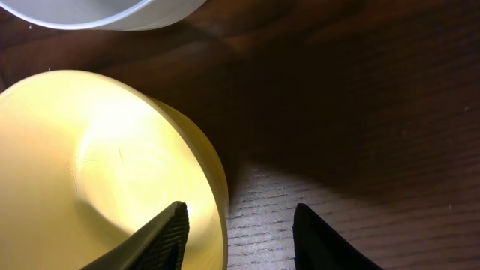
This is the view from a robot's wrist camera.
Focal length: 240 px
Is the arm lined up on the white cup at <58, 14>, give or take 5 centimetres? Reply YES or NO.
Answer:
NO.
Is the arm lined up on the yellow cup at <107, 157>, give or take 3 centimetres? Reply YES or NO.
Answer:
NO.
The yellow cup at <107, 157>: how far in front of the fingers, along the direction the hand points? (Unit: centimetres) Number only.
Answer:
4.4
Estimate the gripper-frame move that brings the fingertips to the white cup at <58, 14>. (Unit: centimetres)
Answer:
7.3 left, 7.5 up, 3.7 forward
